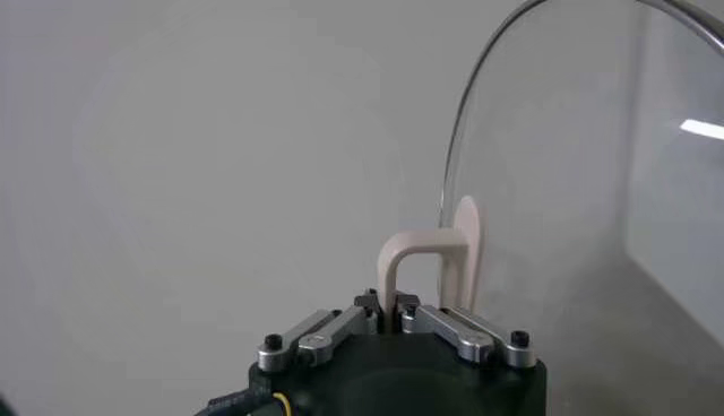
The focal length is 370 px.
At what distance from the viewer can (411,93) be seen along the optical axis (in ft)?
1.711

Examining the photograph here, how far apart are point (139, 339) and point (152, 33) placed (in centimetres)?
62.0

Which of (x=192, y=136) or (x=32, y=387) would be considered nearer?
(x=192, y=136)

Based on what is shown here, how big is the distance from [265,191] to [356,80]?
0.233 meters

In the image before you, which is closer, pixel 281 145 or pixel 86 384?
pixel 281 145

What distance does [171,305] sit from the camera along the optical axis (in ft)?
2.438

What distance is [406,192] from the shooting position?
0.584m

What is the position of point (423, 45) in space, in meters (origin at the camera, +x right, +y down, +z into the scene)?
(0.077, -0.221, 0.494)

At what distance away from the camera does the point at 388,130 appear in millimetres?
547

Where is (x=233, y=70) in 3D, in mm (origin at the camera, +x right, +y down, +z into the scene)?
(-191, -204, 536)

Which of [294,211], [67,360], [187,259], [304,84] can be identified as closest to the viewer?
[304,84]

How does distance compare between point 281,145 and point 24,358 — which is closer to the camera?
point 281,145

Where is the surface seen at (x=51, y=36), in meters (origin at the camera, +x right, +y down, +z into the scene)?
(-0.470, -0.261, 0.551)

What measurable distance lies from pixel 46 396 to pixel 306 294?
77.6 centimetres

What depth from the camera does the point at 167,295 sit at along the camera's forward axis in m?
0.733

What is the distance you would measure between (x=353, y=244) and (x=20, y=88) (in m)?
0.590

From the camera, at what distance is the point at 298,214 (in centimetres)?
62.4

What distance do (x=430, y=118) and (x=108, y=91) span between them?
49.9 cm

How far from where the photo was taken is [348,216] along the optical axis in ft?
2.014

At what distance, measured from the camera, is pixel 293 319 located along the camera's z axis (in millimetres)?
721

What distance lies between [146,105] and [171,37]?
0.115 metres

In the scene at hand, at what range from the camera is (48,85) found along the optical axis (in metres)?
0.582

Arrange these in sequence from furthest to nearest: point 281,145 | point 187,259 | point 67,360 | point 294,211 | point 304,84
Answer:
point 67,360
point 187,259
point 294,211
point 281,145
point 304,84
